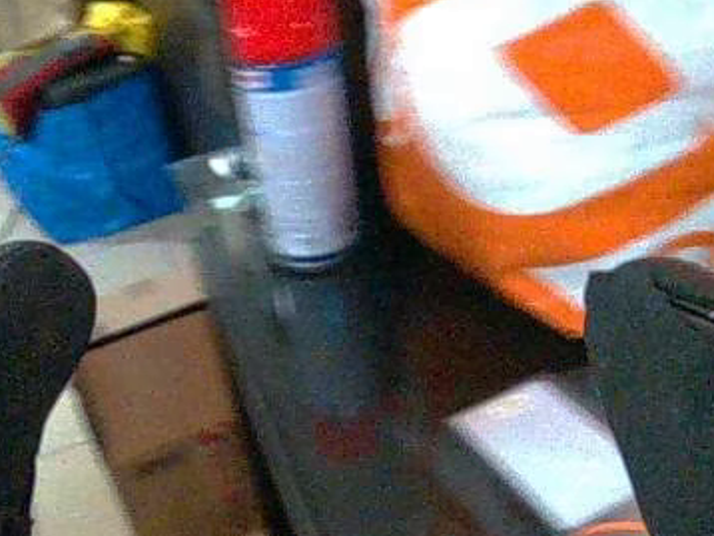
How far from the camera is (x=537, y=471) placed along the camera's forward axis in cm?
39.1

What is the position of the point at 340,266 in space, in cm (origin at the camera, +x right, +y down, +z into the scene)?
(-1.2, -0.1, 53.1)

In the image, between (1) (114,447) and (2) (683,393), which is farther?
(1) (114,447)

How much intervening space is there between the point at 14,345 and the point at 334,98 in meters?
0.395

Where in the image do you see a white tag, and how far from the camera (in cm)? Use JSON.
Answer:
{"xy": [563, 473], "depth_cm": 38.8}

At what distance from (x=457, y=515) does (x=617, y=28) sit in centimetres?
22.7

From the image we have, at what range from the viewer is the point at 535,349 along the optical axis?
45.6 cm

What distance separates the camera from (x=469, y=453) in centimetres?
40.6

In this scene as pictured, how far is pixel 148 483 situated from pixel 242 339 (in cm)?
44.7

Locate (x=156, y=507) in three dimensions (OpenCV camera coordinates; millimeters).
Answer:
(-220, 263, 886)

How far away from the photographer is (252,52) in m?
0.456

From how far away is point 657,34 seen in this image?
0.363 m

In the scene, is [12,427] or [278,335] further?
[278,335]

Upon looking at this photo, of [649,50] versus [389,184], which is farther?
[389,184]

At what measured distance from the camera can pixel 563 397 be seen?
1.389 feet

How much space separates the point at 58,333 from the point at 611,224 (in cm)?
35.5

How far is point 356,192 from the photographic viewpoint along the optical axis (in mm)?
531

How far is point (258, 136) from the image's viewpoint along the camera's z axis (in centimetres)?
48.5
